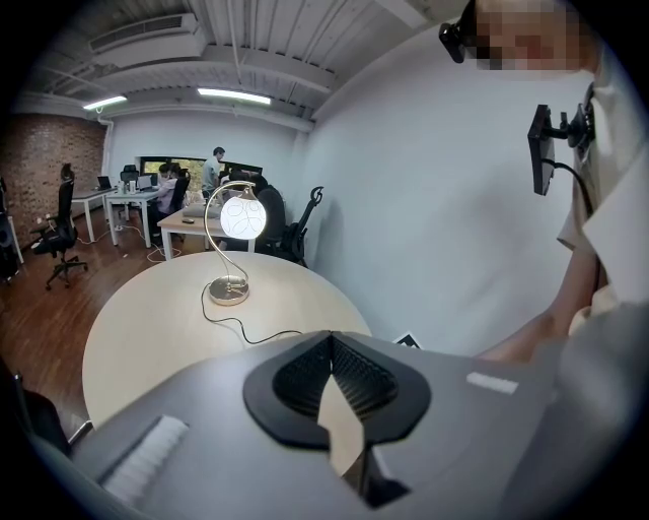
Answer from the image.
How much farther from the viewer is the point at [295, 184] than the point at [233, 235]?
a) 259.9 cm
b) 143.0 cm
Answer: a)
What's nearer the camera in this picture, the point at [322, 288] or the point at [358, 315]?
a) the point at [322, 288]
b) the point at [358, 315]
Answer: b)
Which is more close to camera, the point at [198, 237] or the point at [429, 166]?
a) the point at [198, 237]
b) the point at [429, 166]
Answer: b)
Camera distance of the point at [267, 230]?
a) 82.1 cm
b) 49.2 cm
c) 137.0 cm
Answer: c)
